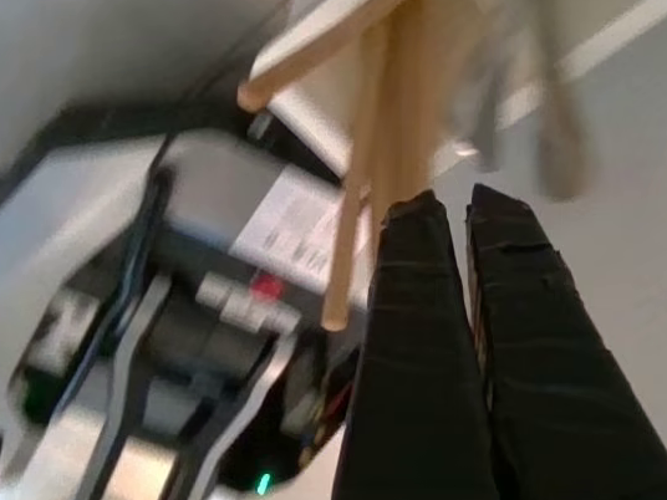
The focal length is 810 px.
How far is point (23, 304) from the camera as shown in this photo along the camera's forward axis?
2.581 ft

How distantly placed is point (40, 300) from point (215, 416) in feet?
0.74

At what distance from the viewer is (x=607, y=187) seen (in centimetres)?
26.5

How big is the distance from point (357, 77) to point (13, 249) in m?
0.55

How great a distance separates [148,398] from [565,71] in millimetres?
699

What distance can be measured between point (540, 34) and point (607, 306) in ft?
0.36

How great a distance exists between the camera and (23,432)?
2.962 ft

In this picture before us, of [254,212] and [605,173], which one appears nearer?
[605,173]

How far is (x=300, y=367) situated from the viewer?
2.912 ft

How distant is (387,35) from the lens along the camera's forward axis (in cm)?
29.0

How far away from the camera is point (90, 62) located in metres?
0.88

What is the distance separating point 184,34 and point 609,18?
0.64m

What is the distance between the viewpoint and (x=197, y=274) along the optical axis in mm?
758

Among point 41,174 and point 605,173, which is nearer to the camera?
point 605,173

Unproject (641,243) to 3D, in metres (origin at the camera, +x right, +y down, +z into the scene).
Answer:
(0.094, -0.002, 0.242)

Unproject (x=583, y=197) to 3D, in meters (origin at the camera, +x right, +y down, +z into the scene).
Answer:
(0.084, -0.018, 0.269)

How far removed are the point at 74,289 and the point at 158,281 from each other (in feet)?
0.26

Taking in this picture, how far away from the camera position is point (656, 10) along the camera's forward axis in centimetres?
27.6

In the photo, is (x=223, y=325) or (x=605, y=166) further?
(x=223, y=325)

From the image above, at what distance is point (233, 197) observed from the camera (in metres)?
0.70

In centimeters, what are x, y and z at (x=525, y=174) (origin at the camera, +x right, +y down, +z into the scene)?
(7.0, -2.7, 29.1)
